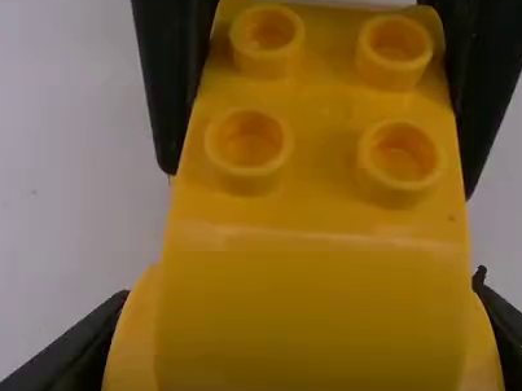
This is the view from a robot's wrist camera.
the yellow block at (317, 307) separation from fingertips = 45 millimeters
